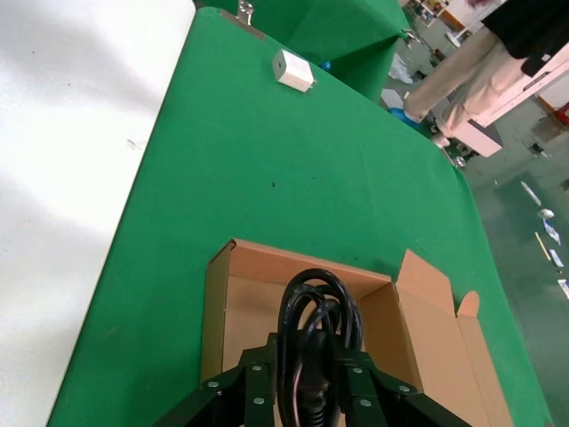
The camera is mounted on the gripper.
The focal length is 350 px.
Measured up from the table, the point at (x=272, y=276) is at 0.02 metres.
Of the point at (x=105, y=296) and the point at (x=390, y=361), the point at (x=390, y=361) is higher.
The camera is 0.27 metres above the table.
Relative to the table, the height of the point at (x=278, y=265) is 0.04 metres.
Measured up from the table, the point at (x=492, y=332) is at 0.00 metres.
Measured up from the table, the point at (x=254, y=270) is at 0.03 metres.
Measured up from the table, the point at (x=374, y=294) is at 0.03 metres.
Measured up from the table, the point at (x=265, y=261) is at 0.05 metres.
